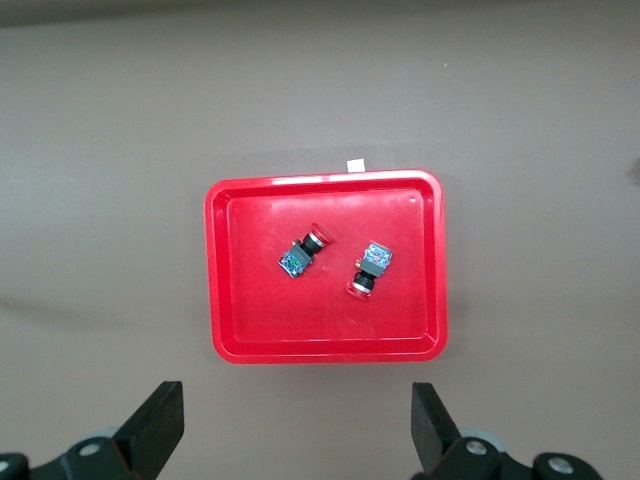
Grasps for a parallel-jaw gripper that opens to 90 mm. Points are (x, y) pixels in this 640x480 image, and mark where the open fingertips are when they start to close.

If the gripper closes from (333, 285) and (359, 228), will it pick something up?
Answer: No

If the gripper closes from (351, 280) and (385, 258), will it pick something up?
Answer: No

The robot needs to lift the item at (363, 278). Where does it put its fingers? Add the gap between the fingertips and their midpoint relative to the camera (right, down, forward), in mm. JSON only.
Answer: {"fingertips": [[350, 260], [386, 278]], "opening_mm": 57, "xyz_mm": [64, 36, 551]}

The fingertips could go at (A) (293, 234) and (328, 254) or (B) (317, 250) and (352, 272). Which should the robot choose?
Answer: A

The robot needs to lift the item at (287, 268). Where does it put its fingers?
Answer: [[291, 236], [320, 265]]

